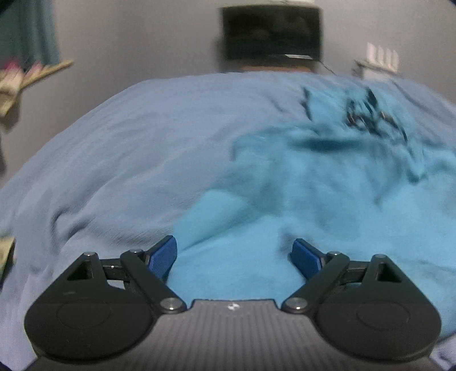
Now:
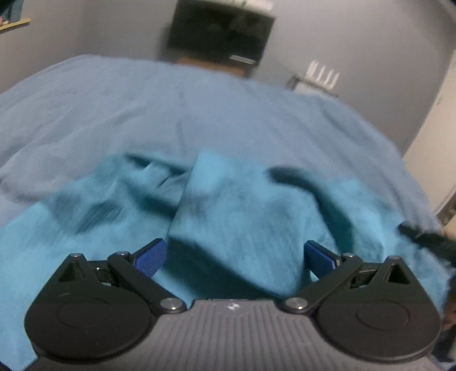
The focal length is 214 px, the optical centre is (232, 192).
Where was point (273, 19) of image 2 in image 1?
[317, 10]
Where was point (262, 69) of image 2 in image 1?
[325, 62]
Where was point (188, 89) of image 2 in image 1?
[272, 92]
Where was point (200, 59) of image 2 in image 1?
[262, 65]
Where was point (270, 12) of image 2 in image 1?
[314, 3]
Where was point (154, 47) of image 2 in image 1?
[211, 61]
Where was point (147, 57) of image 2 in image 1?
[207, 73]
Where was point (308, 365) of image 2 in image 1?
on the gripper
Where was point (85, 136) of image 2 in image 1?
[177, 156]
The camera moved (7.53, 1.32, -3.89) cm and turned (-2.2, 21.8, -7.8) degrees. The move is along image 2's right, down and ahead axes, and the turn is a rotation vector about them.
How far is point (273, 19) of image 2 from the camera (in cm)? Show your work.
Same point in image 1: (317, 10)
Lens distortion: too large to triangulate
Depth by eye ≈ 111.5 cm
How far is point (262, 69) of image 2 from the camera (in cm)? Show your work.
Same point in image 1: (325, 62)
Lens distortion: too large to triangulate
Depth by eye ≈ 147.8 cm
